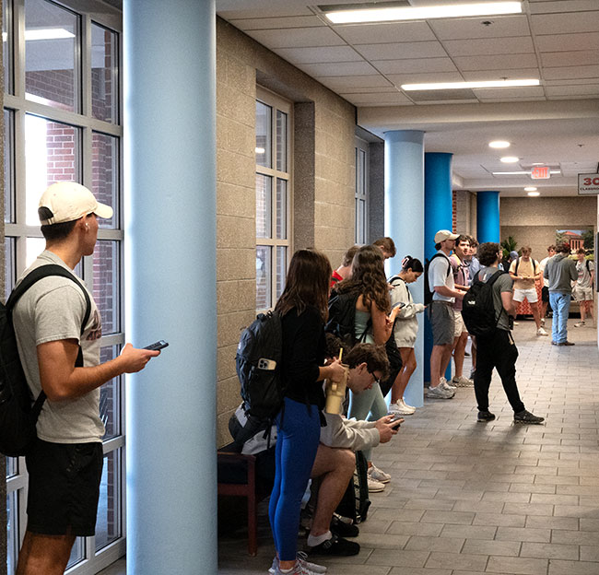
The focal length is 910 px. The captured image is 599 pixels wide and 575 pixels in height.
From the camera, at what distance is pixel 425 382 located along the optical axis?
1079 centimetres

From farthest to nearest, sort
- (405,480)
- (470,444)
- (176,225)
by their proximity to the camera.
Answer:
(470,444) → (405,480) → (176,225)

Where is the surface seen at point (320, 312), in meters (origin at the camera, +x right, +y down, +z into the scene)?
(0.09, 0.11, 4.02)

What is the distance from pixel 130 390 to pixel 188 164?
99 cm

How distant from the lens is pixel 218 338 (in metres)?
5.44

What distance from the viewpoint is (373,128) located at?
30.6ft

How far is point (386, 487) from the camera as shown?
6.00 metres

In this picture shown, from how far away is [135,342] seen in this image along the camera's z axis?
3.85m

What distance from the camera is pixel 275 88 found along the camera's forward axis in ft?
22.9

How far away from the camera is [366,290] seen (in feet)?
19.1

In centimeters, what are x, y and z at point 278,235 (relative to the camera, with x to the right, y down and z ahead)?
(-17, -42, 736)

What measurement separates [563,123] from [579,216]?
54.7 ft

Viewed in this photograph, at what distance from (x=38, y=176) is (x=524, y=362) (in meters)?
10.0

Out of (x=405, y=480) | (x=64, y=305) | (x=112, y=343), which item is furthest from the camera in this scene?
(x=405, y=480)

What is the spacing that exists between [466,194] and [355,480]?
16076 millimetres

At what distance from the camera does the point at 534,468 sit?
653 cm

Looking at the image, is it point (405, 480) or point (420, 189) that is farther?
point (420, 189)

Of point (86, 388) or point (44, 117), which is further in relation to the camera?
point (44, 117)

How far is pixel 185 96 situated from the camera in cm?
382

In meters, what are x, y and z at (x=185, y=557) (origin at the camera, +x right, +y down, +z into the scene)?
(-0.49, 1.16, 3.89)

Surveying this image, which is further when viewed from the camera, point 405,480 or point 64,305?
point 405,480

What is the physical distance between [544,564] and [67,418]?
2.79 metres

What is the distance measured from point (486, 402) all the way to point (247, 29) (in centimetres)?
425
